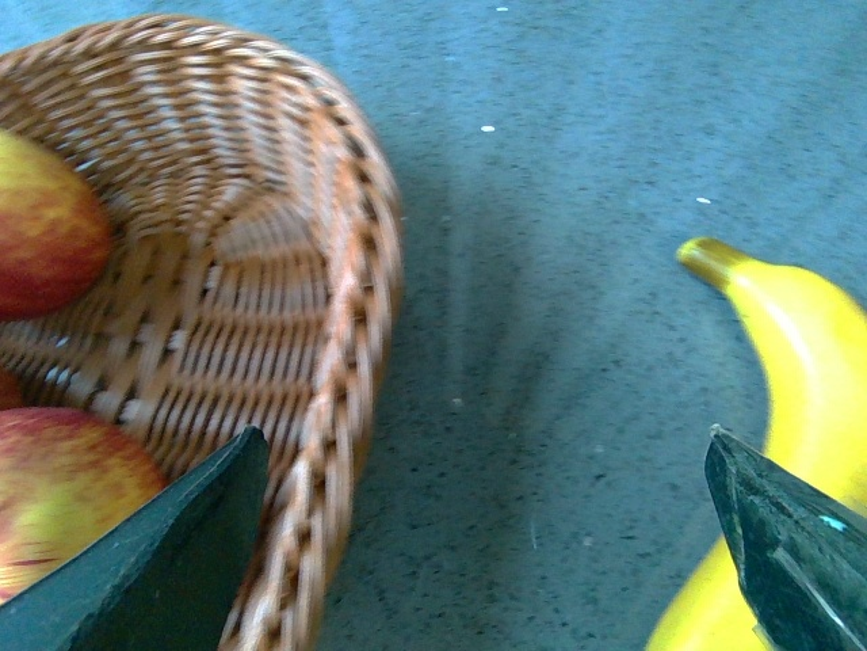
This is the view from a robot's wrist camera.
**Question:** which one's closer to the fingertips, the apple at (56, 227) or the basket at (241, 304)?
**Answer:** The basket

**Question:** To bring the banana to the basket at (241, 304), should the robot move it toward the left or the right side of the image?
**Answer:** Left

